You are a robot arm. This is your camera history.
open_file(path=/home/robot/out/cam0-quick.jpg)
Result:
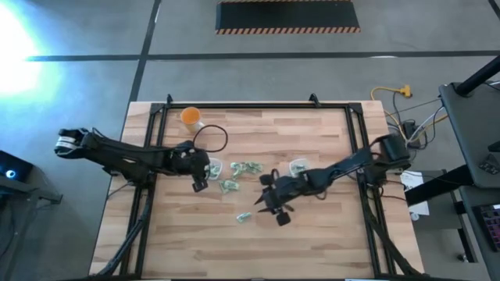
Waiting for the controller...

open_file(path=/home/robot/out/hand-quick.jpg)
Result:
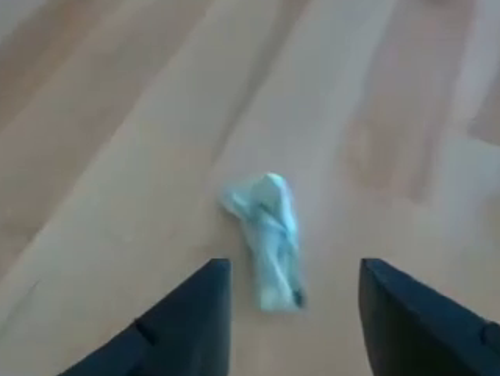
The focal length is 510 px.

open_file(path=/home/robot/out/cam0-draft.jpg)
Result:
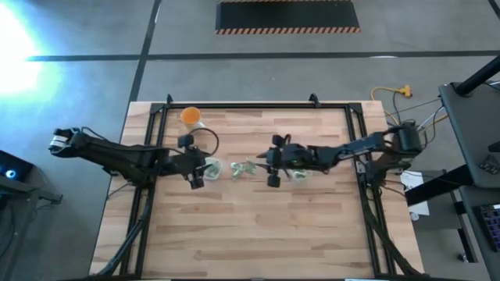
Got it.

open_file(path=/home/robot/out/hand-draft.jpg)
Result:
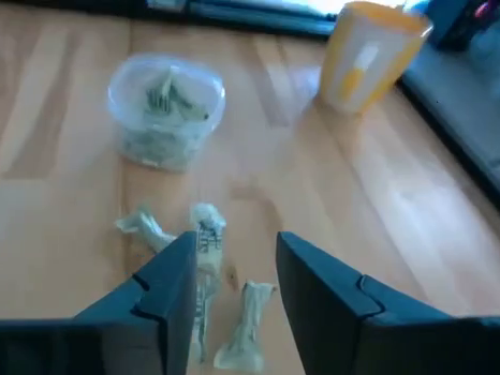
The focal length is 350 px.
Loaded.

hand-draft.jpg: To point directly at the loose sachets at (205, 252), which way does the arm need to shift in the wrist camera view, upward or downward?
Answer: It's down.
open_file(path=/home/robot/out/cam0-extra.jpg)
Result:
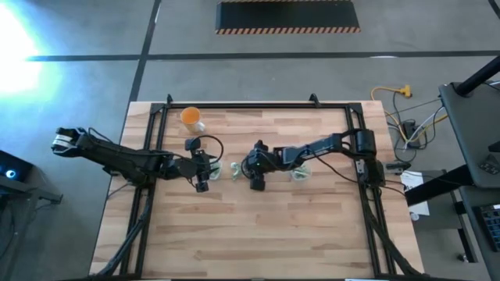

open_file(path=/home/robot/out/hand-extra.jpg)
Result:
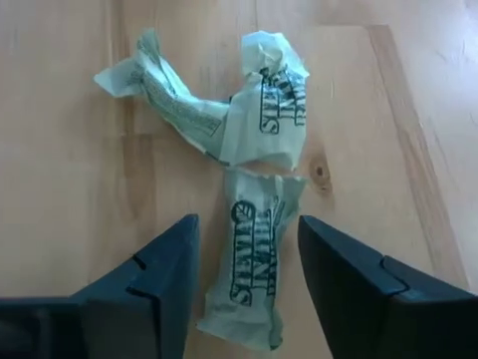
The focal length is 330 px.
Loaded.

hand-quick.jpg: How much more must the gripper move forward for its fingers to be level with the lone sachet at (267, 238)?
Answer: About 7.1 centimetres, forward only.
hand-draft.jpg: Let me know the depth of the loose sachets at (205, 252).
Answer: The camera is 23.0 centimetres from the loose sachets at (205, 252).
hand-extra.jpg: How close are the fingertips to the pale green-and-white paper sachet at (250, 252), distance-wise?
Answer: Distance is 1.0 centimetres.
